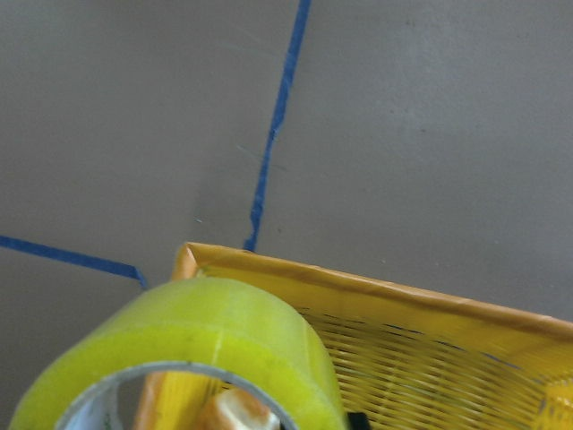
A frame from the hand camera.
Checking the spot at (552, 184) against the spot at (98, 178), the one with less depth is the spot at (552, 184).
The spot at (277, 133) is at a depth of 0.342 m.
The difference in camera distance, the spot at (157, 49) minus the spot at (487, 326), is 0.126 m.
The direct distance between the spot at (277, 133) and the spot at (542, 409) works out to 0.273 m.
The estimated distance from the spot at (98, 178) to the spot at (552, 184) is 0.364 m.
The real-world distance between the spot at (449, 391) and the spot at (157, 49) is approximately 0.363 m.
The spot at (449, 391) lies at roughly 0.284 m from the camera.
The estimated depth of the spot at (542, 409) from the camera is 0.274 m.
